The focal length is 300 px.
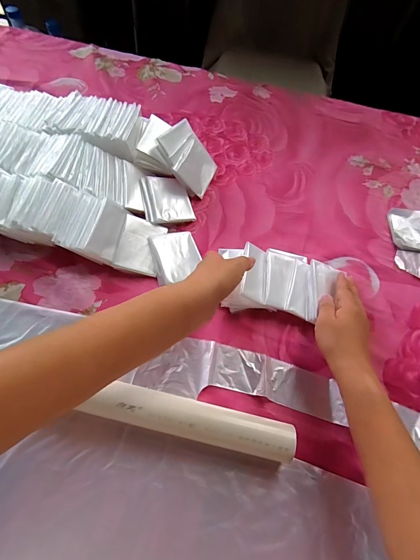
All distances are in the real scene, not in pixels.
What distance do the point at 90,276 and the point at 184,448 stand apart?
0.830 ft

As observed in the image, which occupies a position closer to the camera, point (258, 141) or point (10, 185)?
point (10, 185)

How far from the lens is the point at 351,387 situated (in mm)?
315

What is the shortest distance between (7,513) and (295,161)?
2.102 feet

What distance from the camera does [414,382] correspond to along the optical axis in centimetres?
39.0

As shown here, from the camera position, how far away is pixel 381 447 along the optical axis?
27.9 centimetres

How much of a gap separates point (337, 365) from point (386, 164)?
0.44 meters

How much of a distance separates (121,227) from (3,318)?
0.19 m

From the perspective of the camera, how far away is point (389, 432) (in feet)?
0.92

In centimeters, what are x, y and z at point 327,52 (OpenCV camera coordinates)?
(40.9, -78.9, 104.4)

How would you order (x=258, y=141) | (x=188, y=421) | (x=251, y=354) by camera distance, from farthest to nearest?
(x=258, y=141), (x=251, y=354), (x=188, y=421)

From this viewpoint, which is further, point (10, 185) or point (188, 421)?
point (10, 185)

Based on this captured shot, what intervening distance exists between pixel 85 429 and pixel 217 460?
0.15m

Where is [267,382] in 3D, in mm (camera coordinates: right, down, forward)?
(71, 127, 374)

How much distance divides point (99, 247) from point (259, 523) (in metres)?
0.38

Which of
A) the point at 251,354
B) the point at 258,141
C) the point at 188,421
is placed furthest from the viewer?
the point at 258,141

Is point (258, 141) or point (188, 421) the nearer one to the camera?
point (188, 421)

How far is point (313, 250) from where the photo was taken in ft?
1.56

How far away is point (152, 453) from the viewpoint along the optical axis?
0.34 m

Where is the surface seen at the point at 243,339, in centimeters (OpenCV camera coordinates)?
(4.5, 8.0, 40.7)

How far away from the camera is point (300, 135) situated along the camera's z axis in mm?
593

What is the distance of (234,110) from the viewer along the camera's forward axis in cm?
60.7

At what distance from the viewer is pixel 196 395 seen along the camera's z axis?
363 millimetres
